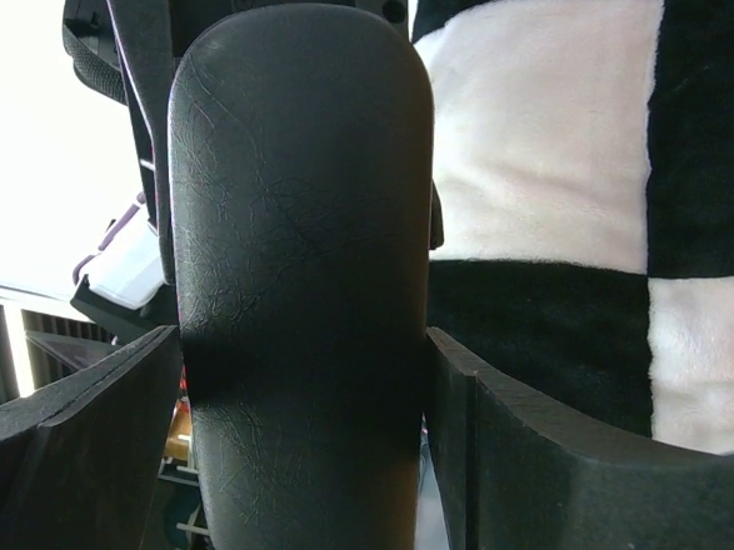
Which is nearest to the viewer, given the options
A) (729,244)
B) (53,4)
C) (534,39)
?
(729,244)

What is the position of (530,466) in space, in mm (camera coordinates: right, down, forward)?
(21, 25, 72)

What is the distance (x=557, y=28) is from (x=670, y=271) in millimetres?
135

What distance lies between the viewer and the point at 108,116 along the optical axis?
0.78 meters

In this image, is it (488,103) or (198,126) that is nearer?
(198,126)

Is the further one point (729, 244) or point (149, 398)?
point (729, 244)

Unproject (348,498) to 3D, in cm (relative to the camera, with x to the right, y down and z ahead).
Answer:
(-0.5, 5.3, 12.9)

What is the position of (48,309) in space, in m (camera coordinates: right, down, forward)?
(-0.614, 0.067, 0.981)

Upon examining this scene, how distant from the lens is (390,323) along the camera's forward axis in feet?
0.40

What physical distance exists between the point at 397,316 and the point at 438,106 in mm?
226

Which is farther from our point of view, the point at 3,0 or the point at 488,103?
the point at 3,0

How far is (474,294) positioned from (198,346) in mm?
191

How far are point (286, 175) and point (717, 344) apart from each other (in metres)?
0.22

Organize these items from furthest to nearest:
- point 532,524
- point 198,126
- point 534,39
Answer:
point 534,39, point 198,126, point 532,524

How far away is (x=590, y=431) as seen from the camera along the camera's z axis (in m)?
0.08

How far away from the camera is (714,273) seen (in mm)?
252

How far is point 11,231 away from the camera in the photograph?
0.90m

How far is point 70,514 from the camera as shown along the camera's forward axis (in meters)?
0.08

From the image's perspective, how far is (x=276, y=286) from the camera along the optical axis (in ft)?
0.38

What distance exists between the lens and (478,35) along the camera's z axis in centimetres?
30.0

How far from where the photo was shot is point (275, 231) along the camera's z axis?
0.11 m

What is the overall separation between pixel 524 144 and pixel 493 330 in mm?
96

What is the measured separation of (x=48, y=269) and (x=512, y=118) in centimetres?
93.0
